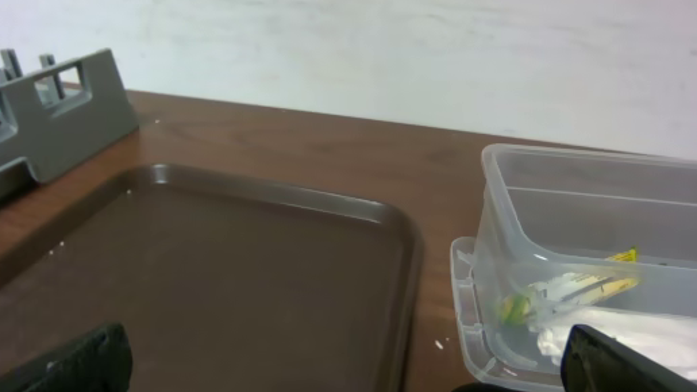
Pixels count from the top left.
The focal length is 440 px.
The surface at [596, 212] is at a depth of 0.335 m.
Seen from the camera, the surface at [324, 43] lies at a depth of 0.565 m.
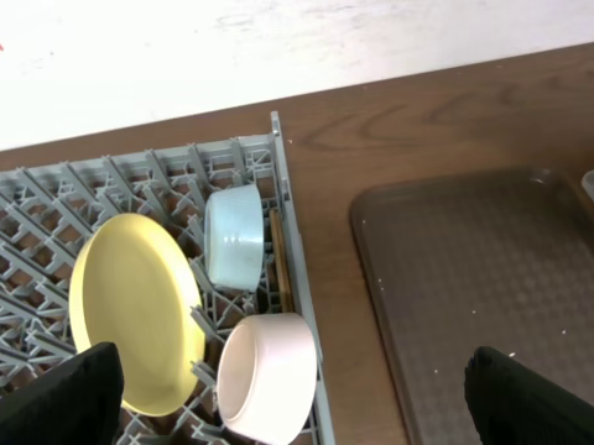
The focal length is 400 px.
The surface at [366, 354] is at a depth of 0.450 m.
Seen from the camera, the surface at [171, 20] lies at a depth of 0.520 m.
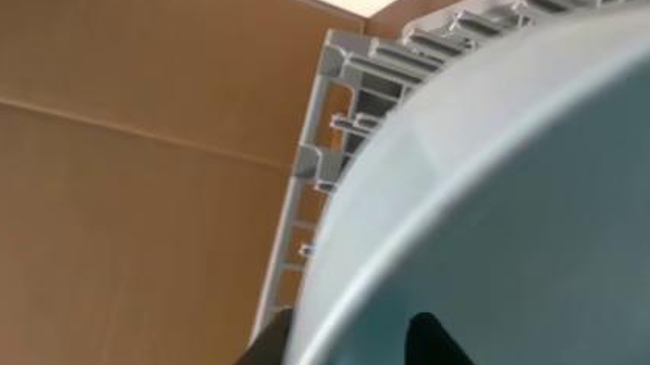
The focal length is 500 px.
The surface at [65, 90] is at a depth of 0.556 m.
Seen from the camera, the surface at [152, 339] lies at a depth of 0.595 m.
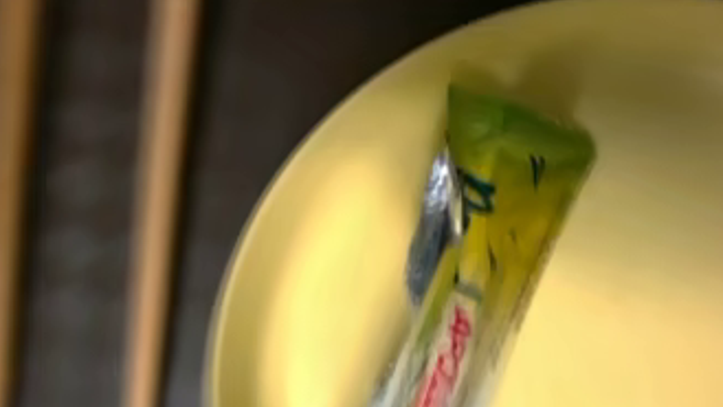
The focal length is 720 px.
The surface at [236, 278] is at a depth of 0.166 m.
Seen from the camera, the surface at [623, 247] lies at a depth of 0.173 m.
